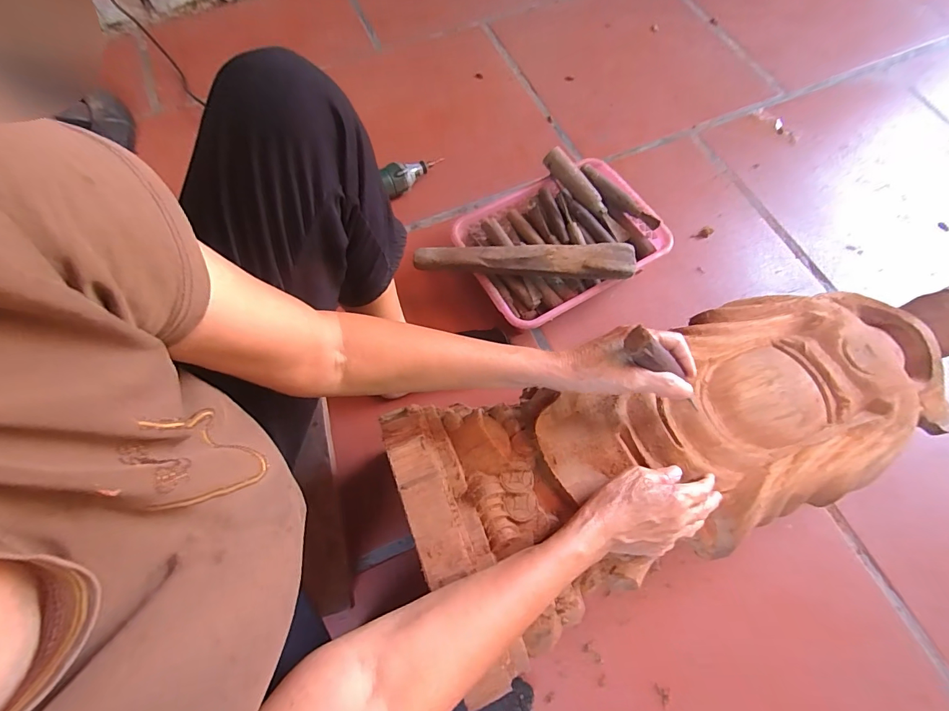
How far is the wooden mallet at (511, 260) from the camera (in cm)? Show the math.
Edges: (412, 260), (636, 260)
Real size ~ 34.6 cm
Apparent size = 636 - 412 = 224 px
Focal length ~ 410 px
Depth = focal length * real size / apparent size = 410 * 34.6 / 224 = 63.3 cm
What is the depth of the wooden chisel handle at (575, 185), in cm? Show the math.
Edges: (547, 153), (606, 212)
Real size ~ 14.4 cm
Apparent size = sqrt((606 - 547)**2 + (212 - 153)**2) = 83 px
Depth = focal length * real size / apparent size = 410 * 14.4 / 83 = 71.1 cm
